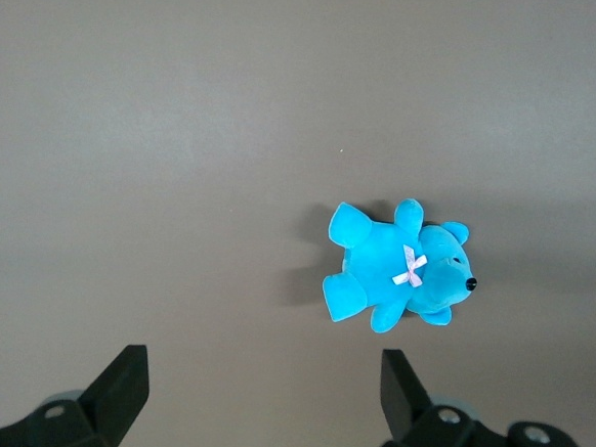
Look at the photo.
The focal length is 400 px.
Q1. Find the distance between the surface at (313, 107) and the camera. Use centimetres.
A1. 52.0 centimetres

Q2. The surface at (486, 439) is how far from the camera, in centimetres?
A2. 10.0 centimetres

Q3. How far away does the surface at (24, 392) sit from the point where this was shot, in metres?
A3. 0.601 metres

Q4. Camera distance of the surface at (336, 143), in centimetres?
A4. 52.7 centimetres

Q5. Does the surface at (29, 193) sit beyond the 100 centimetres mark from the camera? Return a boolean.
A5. false

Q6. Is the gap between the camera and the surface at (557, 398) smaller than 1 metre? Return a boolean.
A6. true

